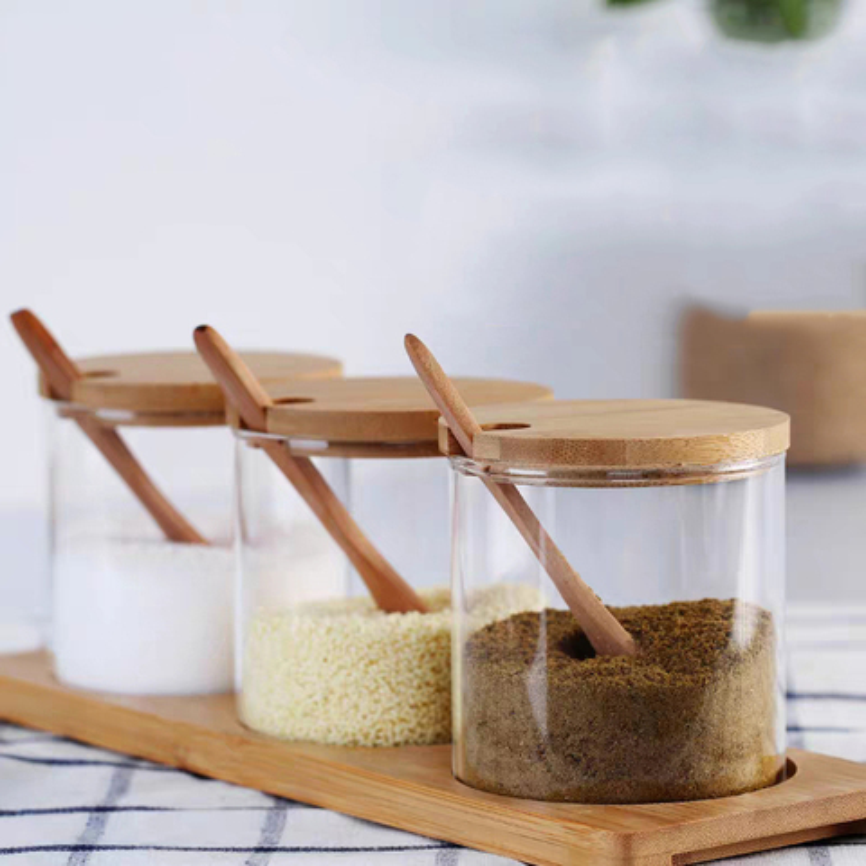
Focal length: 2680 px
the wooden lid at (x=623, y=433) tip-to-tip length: 84 millimeters
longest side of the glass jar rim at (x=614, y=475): 80 millimeters
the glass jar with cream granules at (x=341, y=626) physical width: 78 millimeters
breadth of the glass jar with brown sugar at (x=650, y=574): 80 millimeters
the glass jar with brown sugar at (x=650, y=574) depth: 671 millimeters
